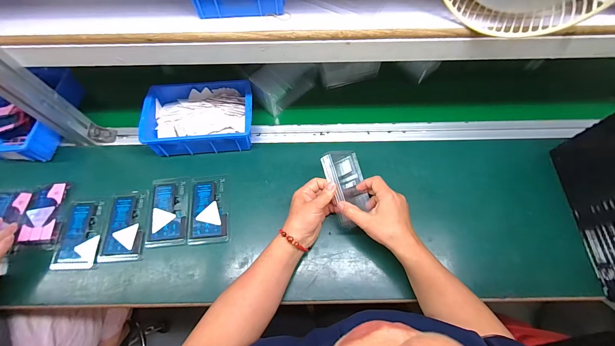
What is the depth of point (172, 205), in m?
0.524
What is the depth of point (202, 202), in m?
0.523
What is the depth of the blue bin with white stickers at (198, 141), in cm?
58.1
